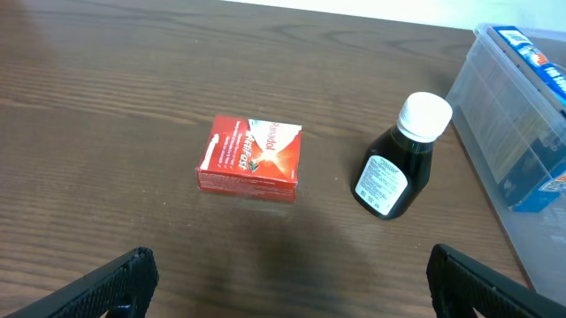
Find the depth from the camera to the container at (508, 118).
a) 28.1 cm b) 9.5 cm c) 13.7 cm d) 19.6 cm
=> a)
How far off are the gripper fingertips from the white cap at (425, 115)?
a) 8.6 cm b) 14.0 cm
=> b)
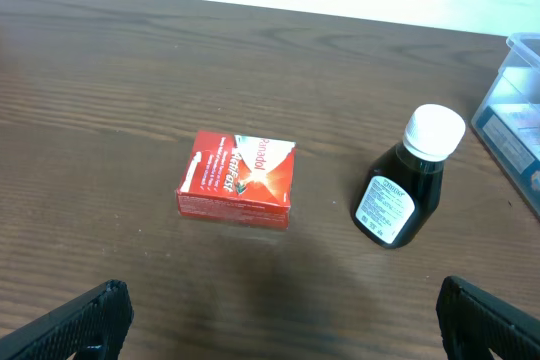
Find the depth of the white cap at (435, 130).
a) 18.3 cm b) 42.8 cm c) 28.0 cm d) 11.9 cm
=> a)
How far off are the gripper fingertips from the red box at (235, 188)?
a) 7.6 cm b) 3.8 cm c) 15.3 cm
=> c)
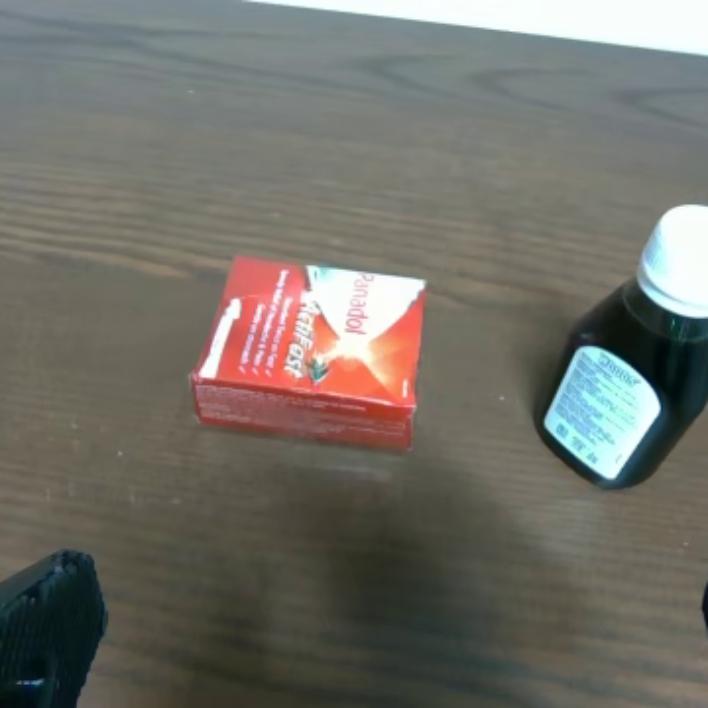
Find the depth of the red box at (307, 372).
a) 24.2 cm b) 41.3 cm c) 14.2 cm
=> a)
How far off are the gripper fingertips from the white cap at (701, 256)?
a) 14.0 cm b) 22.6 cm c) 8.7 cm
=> a)
